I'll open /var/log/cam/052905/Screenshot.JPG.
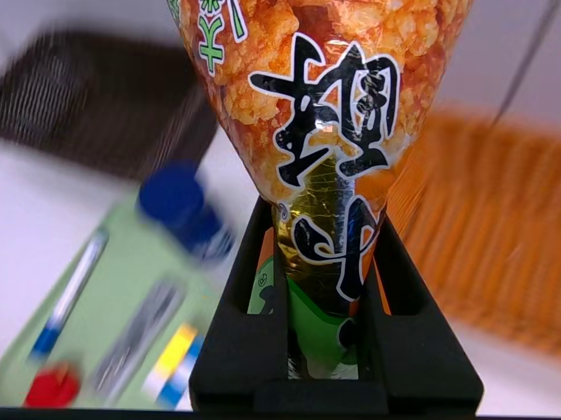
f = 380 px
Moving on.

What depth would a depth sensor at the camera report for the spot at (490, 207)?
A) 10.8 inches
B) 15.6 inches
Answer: B
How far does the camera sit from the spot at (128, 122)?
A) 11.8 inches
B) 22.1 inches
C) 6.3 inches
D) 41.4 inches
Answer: B
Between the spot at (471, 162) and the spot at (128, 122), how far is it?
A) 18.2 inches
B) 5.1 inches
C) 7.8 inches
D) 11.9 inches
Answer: A
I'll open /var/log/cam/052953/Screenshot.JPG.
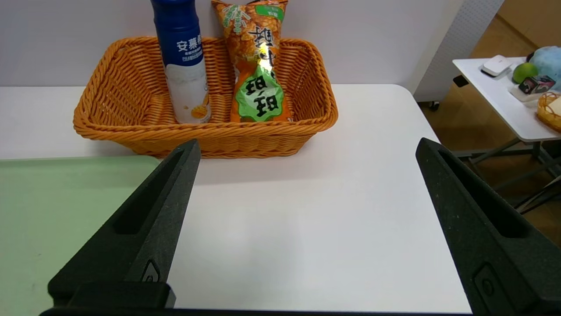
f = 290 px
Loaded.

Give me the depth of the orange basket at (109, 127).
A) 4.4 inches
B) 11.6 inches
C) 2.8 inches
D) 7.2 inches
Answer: B
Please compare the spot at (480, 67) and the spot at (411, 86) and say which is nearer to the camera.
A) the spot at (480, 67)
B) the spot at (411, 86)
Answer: B
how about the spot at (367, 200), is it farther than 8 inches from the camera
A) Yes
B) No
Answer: A
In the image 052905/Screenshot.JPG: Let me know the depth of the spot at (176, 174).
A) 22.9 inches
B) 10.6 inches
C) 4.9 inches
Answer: B
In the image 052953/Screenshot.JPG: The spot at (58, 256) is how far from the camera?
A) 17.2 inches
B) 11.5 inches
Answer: B
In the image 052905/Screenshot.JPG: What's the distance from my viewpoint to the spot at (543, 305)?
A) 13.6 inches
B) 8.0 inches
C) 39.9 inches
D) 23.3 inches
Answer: A
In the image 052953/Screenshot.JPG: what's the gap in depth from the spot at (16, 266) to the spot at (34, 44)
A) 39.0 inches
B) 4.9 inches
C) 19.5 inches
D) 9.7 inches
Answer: B
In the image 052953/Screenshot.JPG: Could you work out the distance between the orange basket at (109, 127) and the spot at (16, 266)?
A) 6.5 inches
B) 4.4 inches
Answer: A
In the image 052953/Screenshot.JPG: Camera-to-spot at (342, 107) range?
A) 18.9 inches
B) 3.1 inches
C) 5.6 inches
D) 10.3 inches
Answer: A
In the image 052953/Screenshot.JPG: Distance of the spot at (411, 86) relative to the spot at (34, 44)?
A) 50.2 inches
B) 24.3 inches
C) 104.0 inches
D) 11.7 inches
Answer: B
